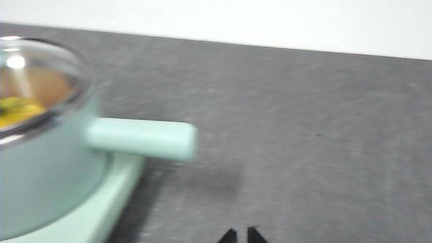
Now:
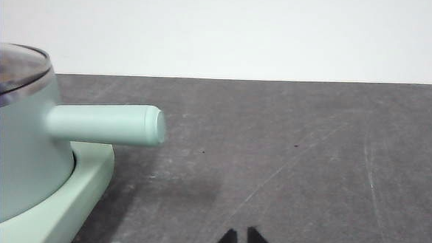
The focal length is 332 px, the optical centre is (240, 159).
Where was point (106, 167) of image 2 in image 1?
[138, 163]
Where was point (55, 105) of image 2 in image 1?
[97, 117]
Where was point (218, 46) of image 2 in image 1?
[247, 11]
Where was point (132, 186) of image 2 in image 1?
[160, 173]
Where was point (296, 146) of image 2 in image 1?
[319, 136]
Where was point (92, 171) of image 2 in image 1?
[125, 171]
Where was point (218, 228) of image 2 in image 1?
[238, 224]
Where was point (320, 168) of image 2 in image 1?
[340, 164]
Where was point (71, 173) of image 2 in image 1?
[107, 171]
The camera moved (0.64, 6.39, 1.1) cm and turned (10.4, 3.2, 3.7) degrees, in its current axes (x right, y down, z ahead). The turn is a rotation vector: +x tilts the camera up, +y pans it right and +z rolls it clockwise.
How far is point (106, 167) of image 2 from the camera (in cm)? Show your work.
Same point in image 1: (138, 163)
Lens distortion: small
Corrected for the turn = (138, 163) rotated by (-10.4, -3.2, -3.7) degrees = (117, 232)
Parallax in y = 232 - 167 = 65 px
Pixels from centre = 232 - 159 = 73 px
Depth = (focal length * move down - pixels from centre * move ahead) / parallax = (332 * 6.39 - 73 * 1.1) / 65 = (2121.48 - 80.3) / 65 = 2041.18 / 65 = 31.4 cm
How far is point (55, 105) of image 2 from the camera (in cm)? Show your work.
Same point in image 1: (97, 117)
Lens distortion: small
Corrected for the turn = (97, 117) rotated by (-10.4, -3.2, -3.7) degrees = (75, 187)
Parallax in y = 187 - 105 = 82 px
Pixels from centre = 187 - 159 = 28 px
Depth = (focal length * move down - pixels from centre * move ahead) / parallax = (332 * 6.39 - 28 * 1.1) / 82 = (2121.48 - 30.8) / 82 = 2090.68 / 82 = 25.5 cm
